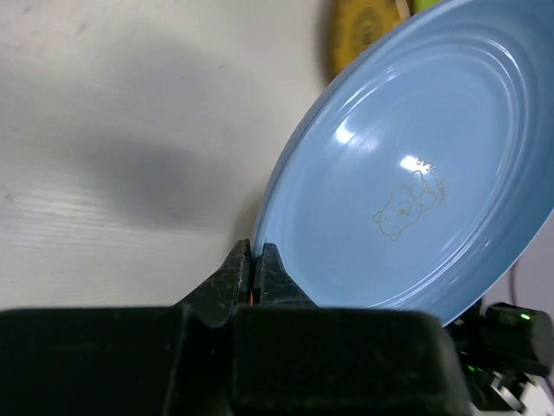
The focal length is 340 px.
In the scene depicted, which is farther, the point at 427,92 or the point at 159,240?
the point at 159,240

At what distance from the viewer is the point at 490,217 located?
214 millimetres

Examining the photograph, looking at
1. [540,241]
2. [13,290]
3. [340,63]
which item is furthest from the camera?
[540,241]

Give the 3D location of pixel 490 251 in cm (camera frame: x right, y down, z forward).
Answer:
(14.4, 2.6, 22.0)

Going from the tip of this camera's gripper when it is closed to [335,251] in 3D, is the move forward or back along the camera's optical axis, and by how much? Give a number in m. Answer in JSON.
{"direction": "forward", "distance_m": 0.024}

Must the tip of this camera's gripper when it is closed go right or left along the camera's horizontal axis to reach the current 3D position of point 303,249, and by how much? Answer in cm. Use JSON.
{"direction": "right", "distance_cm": 2.1}

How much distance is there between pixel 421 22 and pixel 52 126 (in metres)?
0.186

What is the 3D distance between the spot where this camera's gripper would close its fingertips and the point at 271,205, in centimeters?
3.2

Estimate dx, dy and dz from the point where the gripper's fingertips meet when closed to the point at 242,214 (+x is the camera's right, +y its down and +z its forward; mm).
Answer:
(-19, -14, 156)

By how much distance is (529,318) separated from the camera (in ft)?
1.196

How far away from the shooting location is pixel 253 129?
287 mm

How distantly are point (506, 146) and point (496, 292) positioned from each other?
21.71 inches

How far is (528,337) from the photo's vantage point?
35.7 cm

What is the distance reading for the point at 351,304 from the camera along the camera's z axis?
192mm

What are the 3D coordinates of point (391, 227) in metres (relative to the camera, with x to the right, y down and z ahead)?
(0.066, 0.009, 0.184)

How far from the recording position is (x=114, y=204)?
0.727 ft

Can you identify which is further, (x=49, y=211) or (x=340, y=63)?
(x=340, y=63)

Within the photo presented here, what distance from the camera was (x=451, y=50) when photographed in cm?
13.8

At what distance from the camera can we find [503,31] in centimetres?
13.9

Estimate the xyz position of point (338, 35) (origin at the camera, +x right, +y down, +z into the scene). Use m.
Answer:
(0.062, -0.162, 0.311)

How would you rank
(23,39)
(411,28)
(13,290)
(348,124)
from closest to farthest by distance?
(411,28), (348,124), (23,39), (13,290)

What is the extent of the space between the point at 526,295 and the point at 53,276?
2.694 feet

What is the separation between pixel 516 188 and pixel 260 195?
0.193m

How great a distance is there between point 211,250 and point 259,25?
18.4 cm

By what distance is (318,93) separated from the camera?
1.089 ft

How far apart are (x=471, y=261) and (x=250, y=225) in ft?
0.586

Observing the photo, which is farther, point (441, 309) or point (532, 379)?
point (532, 379)
